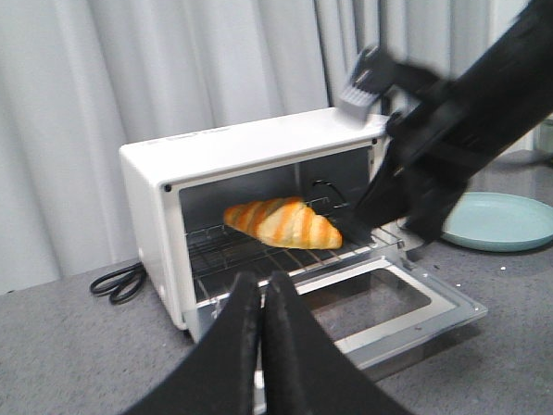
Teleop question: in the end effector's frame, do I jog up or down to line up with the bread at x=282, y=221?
Down.
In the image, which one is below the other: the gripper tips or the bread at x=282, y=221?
The gripper tips.
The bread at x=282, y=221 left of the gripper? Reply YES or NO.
NO.
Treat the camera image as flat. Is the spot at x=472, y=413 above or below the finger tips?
Below.
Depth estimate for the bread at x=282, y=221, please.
543 millimeters.
